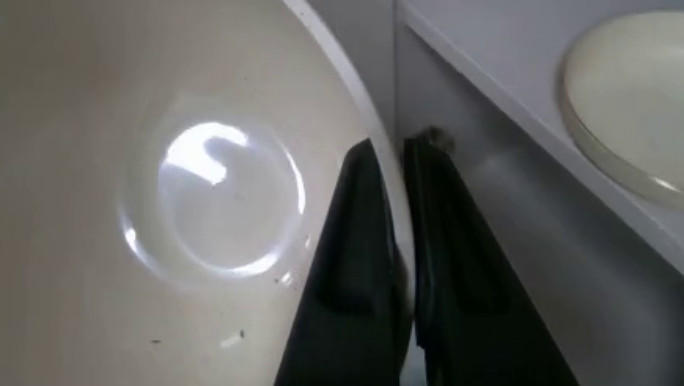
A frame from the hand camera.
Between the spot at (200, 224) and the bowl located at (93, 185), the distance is 1.4 inches.
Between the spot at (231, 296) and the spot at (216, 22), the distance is 3.3 inches.
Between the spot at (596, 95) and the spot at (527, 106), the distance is 1.6 inches.
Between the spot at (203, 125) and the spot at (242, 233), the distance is 1.4 inches.
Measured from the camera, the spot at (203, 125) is 6.3 inches away.
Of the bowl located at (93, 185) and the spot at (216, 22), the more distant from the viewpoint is the bowl located at (93, 185).
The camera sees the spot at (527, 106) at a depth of 12.2 inches.
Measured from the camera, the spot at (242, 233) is 6.4 inches away.
